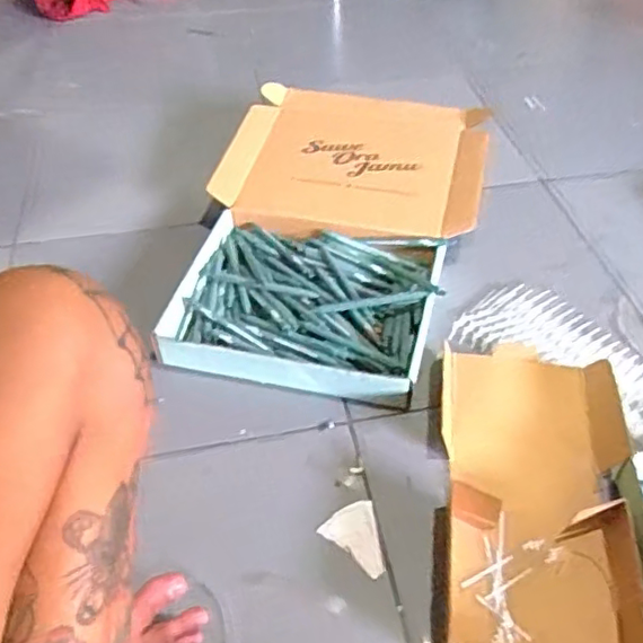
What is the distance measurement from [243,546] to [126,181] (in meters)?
0.81

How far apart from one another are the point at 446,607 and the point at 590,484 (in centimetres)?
20.1

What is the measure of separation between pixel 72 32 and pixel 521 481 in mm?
1348

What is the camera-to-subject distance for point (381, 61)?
183.0 cm

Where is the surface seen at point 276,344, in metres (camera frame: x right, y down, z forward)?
(-0.052, 0.027, 0.779)

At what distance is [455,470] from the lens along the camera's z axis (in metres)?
0.69

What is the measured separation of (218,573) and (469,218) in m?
0.56

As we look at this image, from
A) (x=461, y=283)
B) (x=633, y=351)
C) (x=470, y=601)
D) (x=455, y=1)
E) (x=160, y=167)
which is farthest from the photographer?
(x=455, y=1)

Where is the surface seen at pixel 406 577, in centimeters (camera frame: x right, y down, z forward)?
(7.9, 23.7, 61.4)

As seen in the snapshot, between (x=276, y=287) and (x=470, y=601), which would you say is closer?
(x=470, y=601)

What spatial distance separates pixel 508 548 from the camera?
0.63 m

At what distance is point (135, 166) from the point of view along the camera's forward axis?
1245 mm

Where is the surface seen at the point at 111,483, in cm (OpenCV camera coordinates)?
(-12.2, 9.4, 39.0)

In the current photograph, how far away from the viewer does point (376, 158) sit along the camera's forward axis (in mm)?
962

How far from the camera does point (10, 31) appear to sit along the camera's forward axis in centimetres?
147.8

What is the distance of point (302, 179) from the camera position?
3.143 feet

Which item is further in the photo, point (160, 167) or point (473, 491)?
point (160, 167)

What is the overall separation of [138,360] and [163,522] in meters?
0.30

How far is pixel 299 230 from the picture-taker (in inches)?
35.84

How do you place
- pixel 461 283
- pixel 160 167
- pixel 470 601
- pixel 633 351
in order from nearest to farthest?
pixel 470 601
pixel 633 351
pixel 461 283
pixel 160 167

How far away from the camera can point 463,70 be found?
5.880 feet

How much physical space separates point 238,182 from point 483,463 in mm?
523

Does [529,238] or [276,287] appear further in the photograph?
[529,238]
